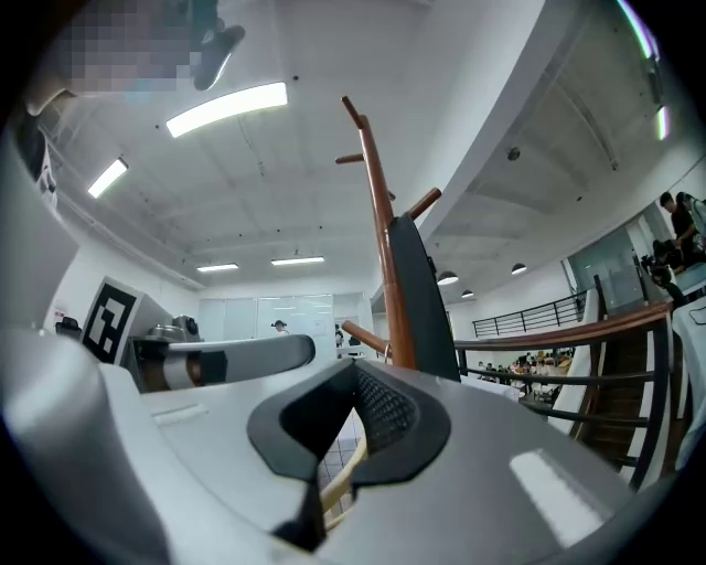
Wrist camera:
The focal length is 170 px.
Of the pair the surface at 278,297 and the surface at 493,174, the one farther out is the surface at 278,297.
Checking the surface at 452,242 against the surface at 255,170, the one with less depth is the surface at 255,170.
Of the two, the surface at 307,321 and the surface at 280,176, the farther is the surface at 307,321.
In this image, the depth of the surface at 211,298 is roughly 13.8 ft.
